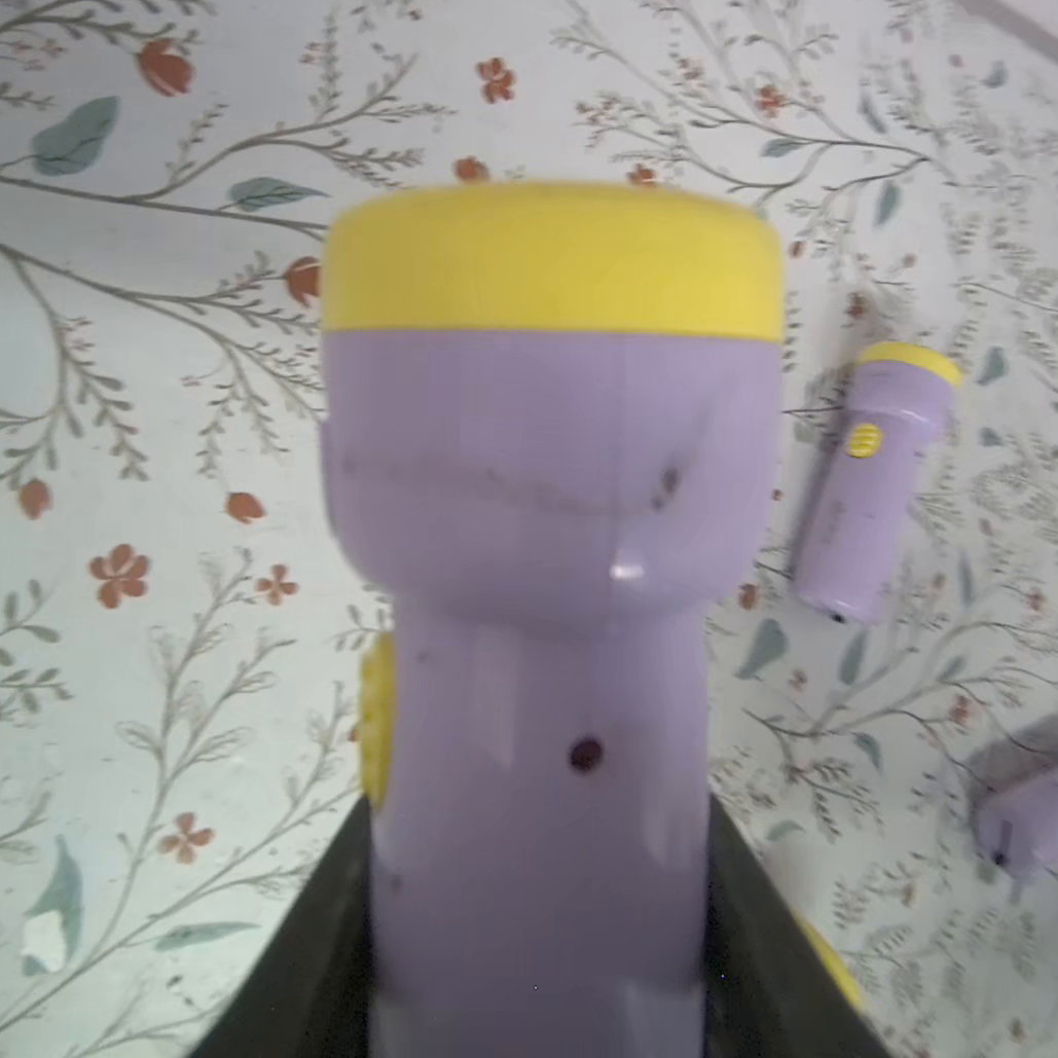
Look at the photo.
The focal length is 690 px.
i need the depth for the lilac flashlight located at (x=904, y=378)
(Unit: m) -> 0.315
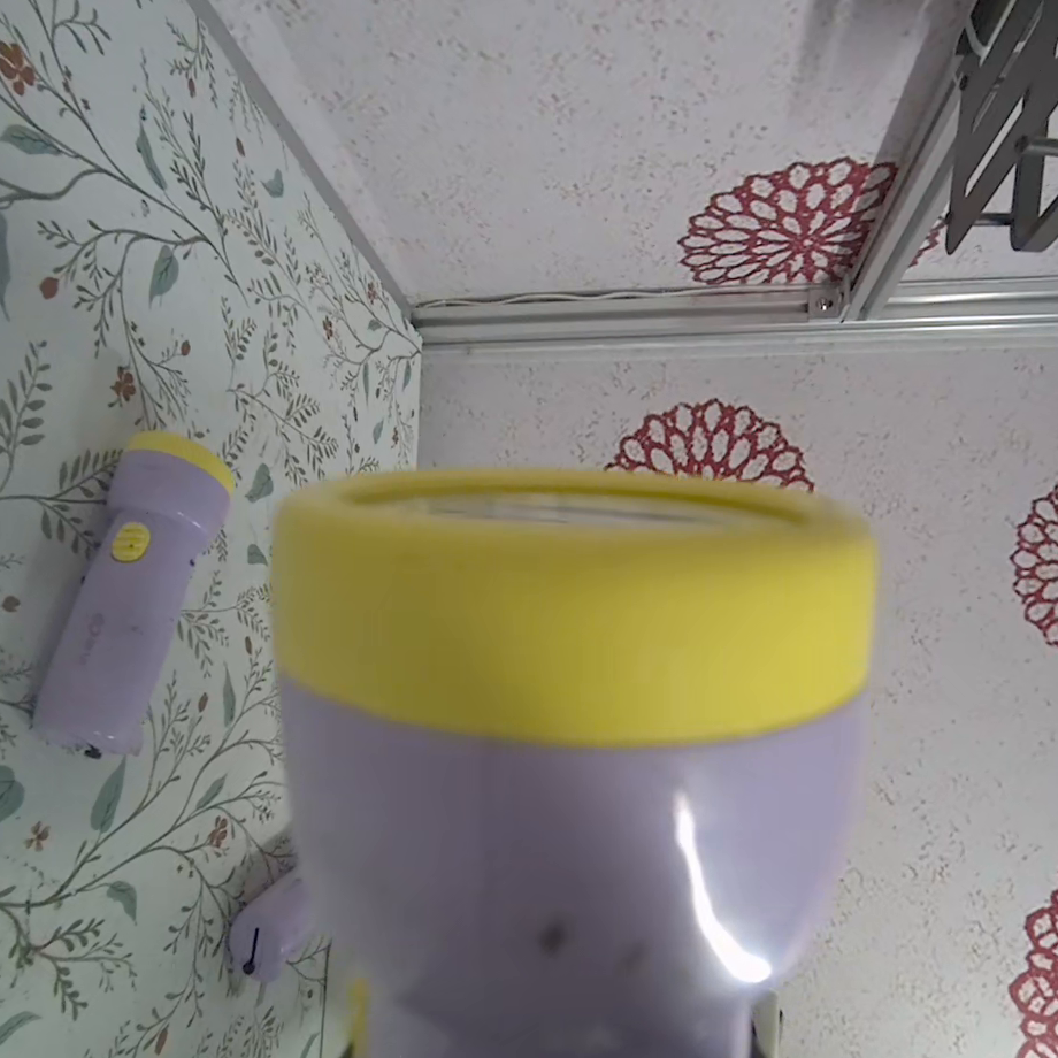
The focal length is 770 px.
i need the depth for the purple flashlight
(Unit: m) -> 0.304
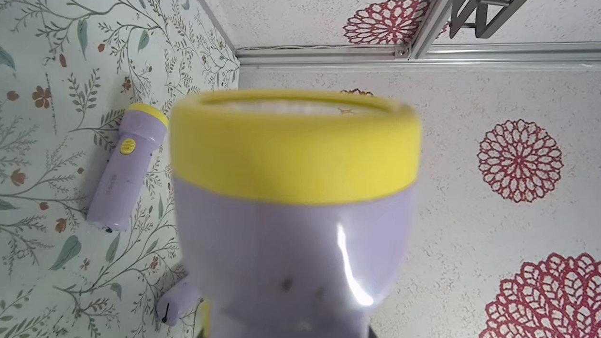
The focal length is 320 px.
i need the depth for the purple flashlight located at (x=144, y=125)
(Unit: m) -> 0.321
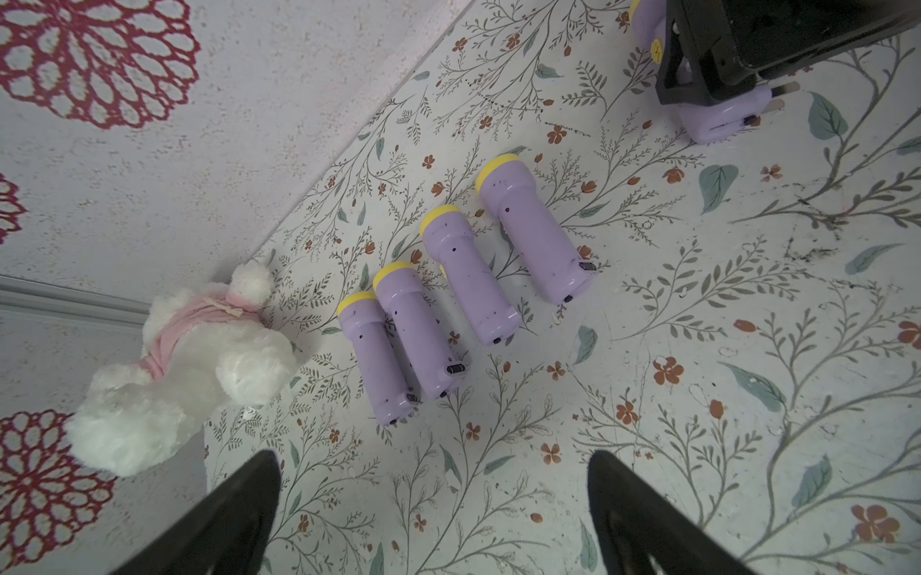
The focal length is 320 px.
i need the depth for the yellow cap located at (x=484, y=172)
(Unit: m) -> 0.274
